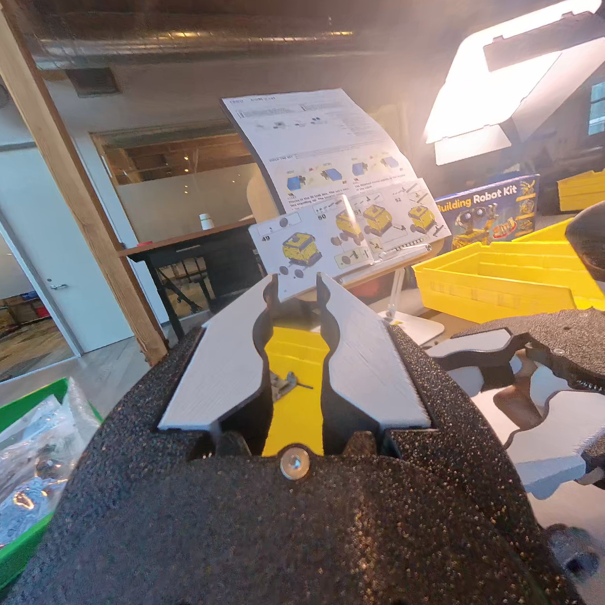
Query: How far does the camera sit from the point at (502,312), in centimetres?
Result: Approx. 42.7 cm
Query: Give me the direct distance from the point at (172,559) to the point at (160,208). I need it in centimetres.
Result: Approx. 406.7 cm
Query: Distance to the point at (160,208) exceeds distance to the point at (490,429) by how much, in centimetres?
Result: Approx. 333.9 cm
